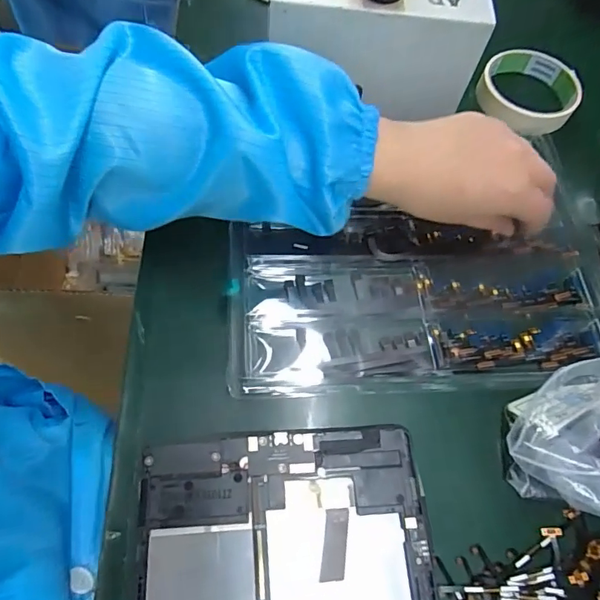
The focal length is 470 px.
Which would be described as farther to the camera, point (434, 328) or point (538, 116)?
point (538, 116)

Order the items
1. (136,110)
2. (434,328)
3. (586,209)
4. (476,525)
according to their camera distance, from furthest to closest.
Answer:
(586,209) → (434,328) → (476,525) → (136,110)

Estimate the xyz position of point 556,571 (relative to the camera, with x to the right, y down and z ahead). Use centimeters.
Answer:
(14.6, 15.5, 27.0)

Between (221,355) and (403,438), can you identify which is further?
(221,355)

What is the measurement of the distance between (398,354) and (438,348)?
1.12 inches

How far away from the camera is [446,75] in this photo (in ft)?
1.213

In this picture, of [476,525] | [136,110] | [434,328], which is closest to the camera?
[136,110]

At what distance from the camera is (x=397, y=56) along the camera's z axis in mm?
355

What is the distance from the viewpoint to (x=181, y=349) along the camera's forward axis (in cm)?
31.1

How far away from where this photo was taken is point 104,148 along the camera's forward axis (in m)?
0.254

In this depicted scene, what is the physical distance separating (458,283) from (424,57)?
17.1 centimetres

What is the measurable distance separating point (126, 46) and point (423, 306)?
0.249m

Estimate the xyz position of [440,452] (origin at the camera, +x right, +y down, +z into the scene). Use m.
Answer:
(0.088, 0.096, 0.297)

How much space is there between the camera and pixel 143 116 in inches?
9.98

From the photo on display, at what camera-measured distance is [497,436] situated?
0.303 meters

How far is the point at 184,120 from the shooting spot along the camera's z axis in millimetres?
257

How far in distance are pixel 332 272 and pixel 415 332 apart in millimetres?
72

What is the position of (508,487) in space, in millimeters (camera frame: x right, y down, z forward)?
(128, 115, 291)

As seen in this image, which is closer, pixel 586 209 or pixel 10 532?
pixel 10 532

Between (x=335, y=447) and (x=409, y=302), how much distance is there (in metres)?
0.122

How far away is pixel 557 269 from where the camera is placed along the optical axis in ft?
1.170

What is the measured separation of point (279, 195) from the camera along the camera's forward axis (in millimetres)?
278

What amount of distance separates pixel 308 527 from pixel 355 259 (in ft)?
0.587
